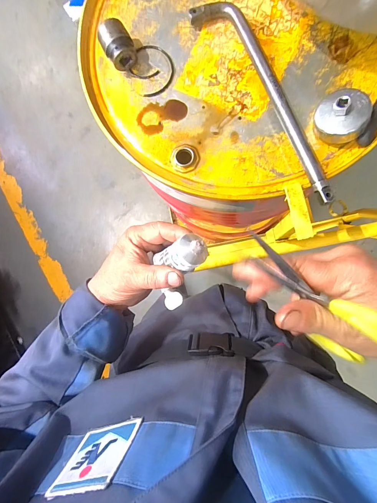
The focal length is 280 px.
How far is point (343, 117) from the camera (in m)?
0.400
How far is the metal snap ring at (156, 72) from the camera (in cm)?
49.0
